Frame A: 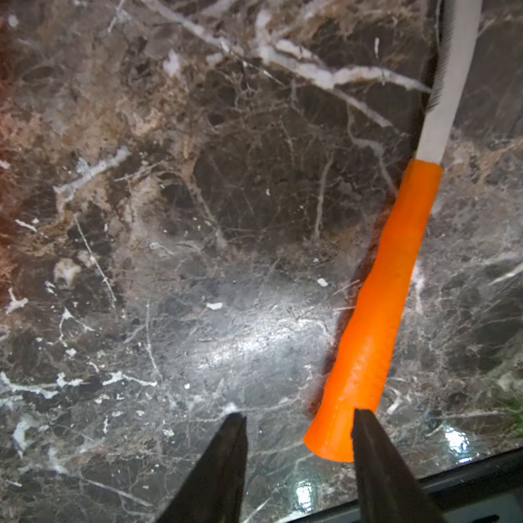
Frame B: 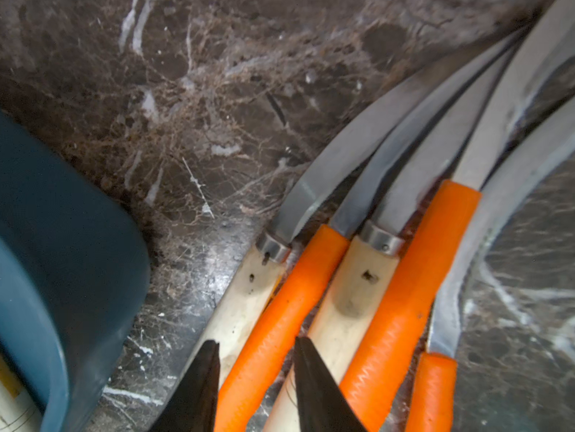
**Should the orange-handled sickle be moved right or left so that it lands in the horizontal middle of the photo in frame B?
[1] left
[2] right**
1

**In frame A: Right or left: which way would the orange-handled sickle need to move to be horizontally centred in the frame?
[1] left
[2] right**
1

